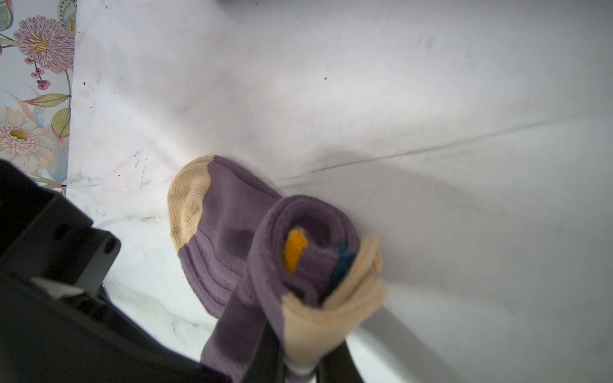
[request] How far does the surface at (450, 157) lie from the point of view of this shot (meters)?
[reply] Approx. 0.076 m.
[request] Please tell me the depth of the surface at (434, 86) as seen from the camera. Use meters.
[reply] Approx. 0.077 m.
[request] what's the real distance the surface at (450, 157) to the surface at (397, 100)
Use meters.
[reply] Approx. 0.028 m.
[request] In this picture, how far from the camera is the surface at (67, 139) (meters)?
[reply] Approx. 0.494 m.
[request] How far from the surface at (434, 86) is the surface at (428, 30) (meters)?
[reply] Approx. 0.019 m.
